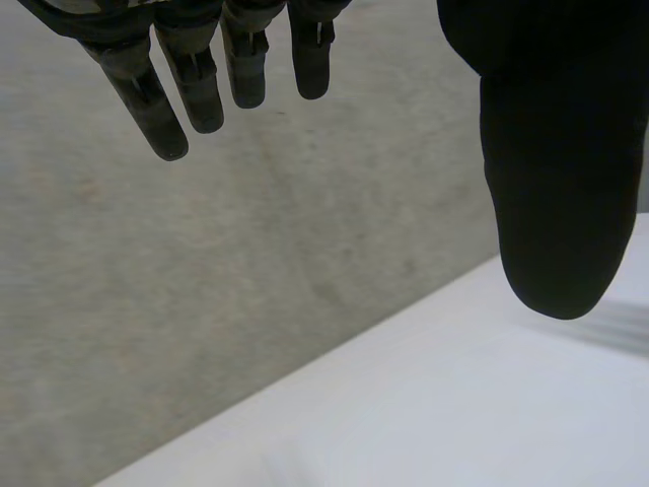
What's the depth of the point at 402,178 in this frame?
A) 43.3 centimeters B) 138.6 centimeters C) 248.1 centimeters D) 77.5 centimeters
=> D
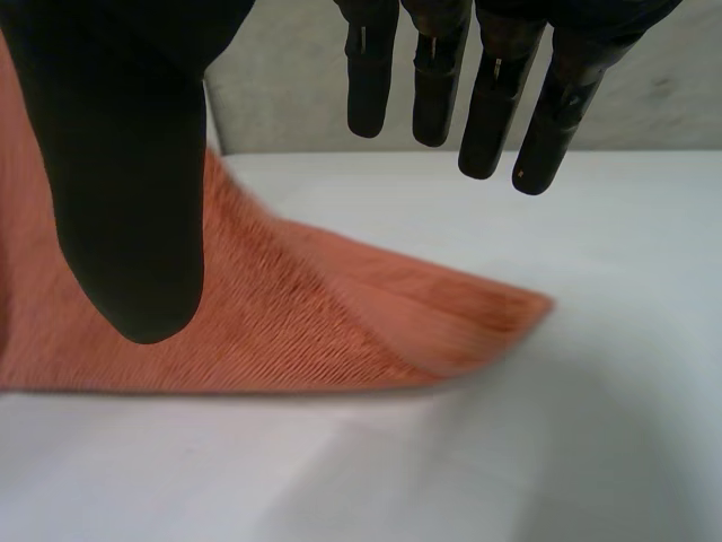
What's the depth of the point at 680,68 in this frame?
A) 18.2 centimeters B) 49.3 centimeters C) 30.0 centimeters
=> B
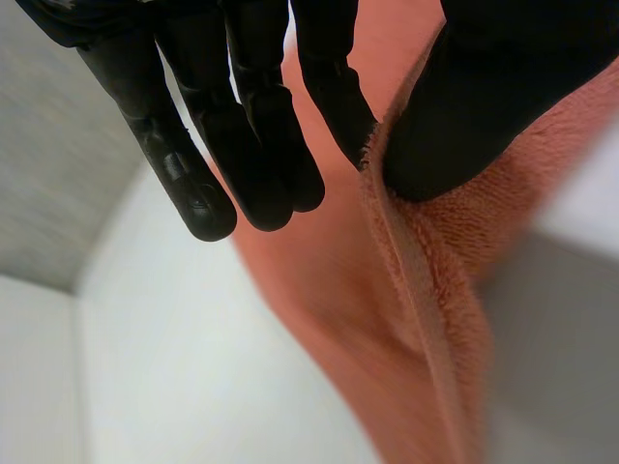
What's the depth of the point at 22,40 in this frame?
A) 50.3 centimeters B) 99.5 centimeters
=> A
